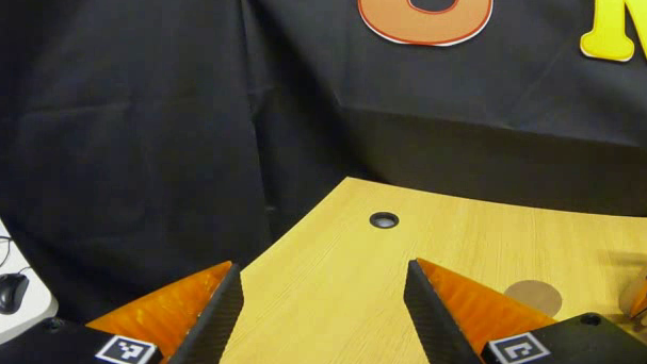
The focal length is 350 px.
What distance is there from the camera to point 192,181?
82.0cm

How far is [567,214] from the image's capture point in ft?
1.767

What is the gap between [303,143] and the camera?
2.626 feet

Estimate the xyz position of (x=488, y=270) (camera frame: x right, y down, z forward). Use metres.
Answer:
(0.230, 0.153, 0.427)

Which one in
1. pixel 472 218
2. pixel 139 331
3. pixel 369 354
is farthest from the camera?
pixel 472 218

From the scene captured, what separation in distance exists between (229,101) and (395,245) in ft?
1.859

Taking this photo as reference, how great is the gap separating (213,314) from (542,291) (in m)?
0.437

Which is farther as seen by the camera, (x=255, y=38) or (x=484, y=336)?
(x=255, y=38)

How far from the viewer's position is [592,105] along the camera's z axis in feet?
1.467

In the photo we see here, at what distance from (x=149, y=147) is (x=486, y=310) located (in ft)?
2.620

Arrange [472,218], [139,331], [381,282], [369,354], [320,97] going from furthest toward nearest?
[320,97]
[472,218]
[381,282]
[369,354]
[139,331]

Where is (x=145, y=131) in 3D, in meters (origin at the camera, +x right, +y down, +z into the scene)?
(-0.423, -0.120, 0.715)

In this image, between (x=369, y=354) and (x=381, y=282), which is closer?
(x=369, y=354)

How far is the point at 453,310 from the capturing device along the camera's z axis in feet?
0.367

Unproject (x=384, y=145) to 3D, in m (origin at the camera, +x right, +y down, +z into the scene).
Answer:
(0.126, -0.084, 0.685)

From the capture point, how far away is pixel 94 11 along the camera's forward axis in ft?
1.787

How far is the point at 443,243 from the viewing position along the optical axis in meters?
0.498

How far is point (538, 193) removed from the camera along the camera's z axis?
574mm

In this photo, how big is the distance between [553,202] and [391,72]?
0.448 m

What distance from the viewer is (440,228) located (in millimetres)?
536

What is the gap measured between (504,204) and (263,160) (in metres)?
0.604

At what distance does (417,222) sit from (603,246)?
0.345 metres

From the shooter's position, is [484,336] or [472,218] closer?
[484,336]
